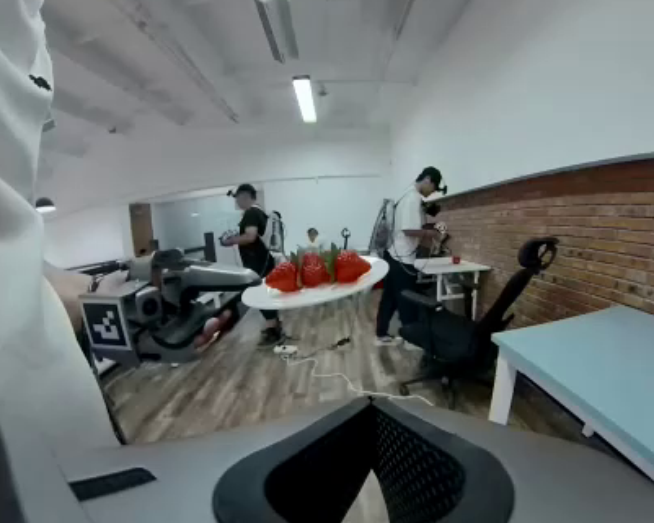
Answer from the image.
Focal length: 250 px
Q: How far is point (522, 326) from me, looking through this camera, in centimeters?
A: 137.1 centimeters
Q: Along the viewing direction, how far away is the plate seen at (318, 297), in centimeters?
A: 23.3 centimeters
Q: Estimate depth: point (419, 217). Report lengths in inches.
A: 69.9 inches
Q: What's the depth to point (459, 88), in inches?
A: 68.2 inches
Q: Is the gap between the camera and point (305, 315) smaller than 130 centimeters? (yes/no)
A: no
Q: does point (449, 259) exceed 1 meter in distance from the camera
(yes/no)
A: yes
